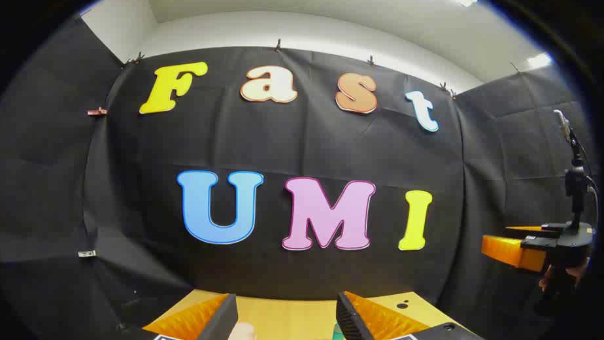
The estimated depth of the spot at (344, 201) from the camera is 0.82 m.
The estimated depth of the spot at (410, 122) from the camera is 0.94 m.
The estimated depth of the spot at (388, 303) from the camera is 0.75 m.
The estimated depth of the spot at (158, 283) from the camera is 0.68 m.
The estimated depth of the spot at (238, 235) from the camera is 0.76 m.
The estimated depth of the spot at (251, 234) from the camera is 0.77 m.
